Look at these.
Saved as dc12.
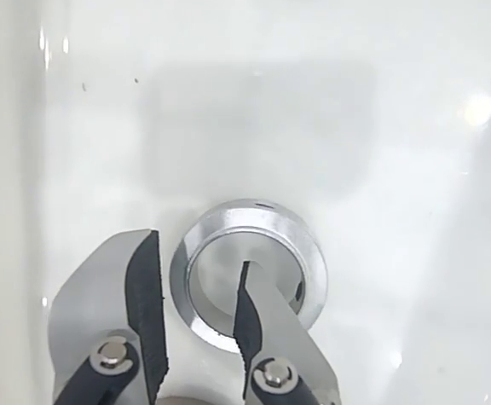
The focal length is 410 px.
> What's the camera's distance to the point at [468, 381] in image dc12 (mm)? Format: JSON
{"answer_mm": 143}
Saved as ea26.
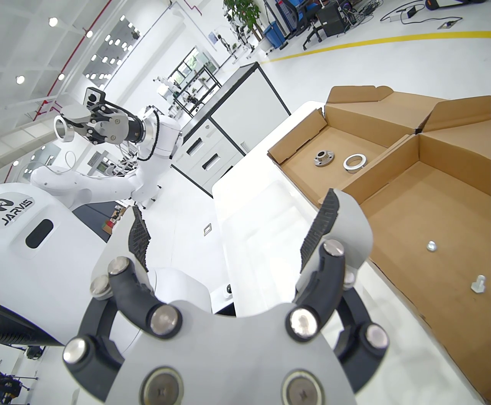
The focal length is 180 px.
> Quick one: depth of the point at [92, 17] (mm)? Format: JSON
{"answer_mm": 3858}
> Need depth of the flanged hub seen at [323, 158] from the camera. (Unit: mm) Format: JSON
{"answer_mm": 504}
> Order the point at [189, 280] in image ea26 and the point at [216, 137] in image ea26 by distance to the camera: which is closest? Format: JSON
{"answer": "point at [189, 280] in image ea26"}
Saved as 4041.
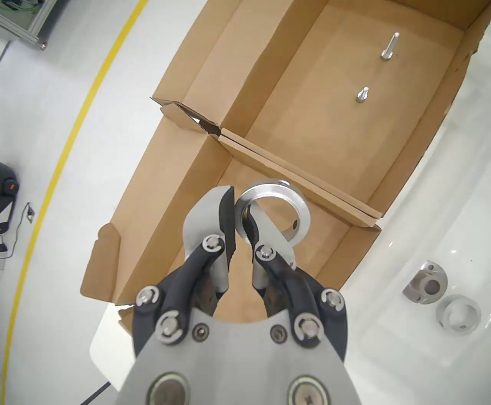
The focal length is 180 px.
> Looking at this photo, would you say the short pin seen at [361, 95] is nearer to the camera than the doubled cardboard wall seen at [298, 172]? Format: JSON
{"answer": false}
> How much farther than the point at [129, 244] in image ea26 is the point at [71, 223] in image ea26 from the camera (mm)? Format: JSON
{"answer_mm": 303}
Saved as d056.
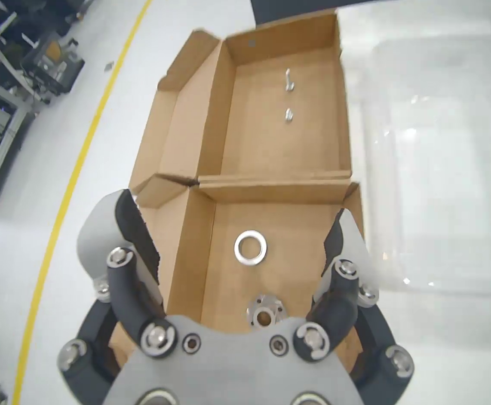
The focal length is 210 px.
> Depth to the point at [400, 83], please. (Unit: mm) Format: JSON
{"answer_mm": 336}
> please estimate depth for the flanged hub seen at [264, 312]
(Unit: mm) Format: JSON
{"answer_mm": 278}
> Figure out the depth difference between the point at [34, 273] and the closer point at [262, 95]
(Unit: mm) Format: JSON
{"answer_mm": 936}
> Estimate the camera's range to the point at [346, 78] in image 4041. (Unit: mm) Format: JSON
{"answer_mm": 253}
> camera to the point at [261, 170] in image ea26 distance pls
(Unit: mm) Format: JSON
{"answer_mm": 706}
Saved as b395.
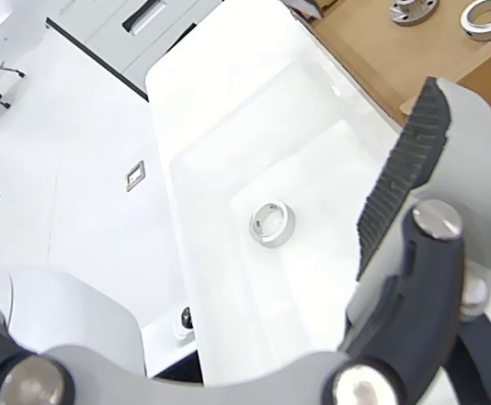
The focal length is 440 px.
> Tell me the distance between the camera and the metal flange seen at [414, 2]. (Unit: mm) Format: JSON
{"answer_mm": 481}
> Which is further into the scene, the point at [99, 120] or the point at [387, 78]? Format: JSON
{"answer": "point at [99, 120]"}
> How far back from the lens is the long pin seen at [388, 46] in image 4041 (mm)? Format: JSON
{"answer_mm": 221}
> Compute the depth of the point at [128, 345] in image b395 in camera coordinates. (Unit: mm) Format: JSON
{"answer_mm": 572}
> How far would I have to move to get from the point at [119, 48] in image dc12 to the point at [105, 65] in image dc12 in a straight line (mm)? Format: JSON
{"answer_mm": 7}
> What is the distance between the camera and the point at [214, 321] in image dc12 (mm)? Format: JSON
{"answer_mm": 132}
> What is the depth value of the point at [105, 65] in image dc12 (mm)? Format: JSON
{"answer_mm": 130}
